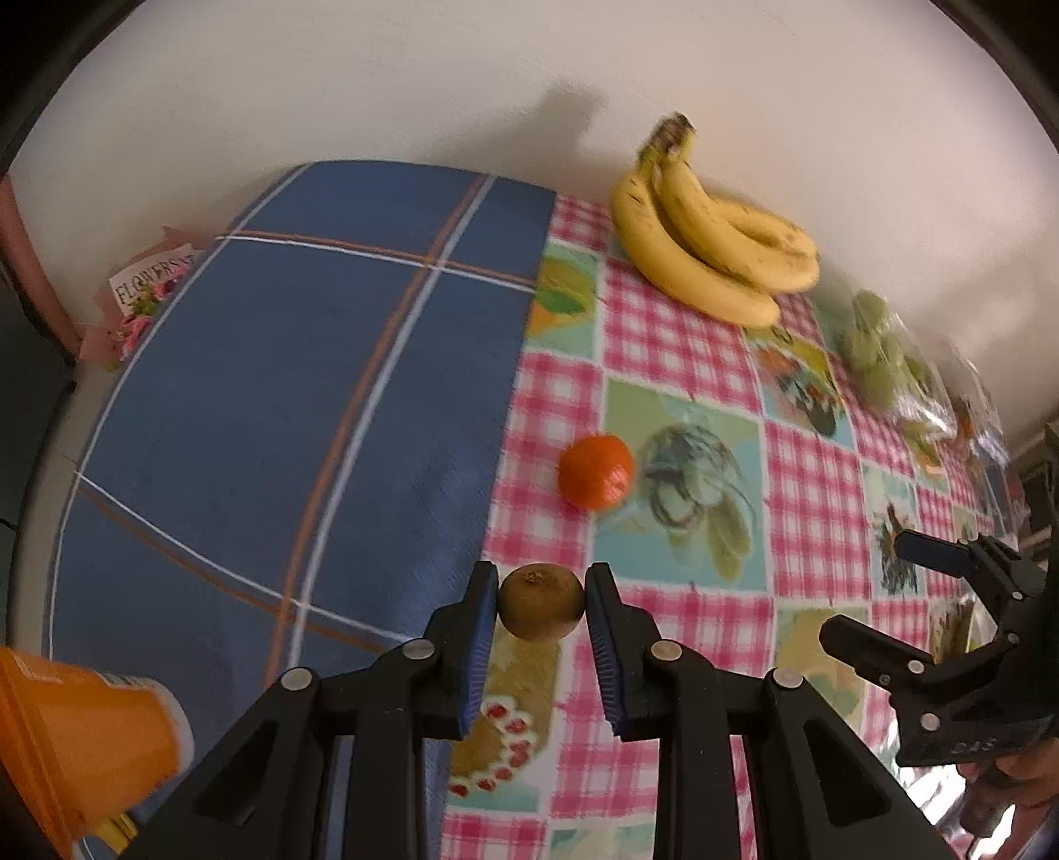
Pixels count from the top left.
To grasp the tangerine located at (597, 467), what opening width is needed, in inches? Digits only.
1.4
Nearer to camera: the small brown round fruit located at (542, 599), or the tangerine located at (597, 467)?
small brown round fruit
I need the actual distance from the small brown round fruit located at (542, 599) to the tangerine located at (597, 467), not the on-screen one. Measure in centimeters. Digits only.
7.9
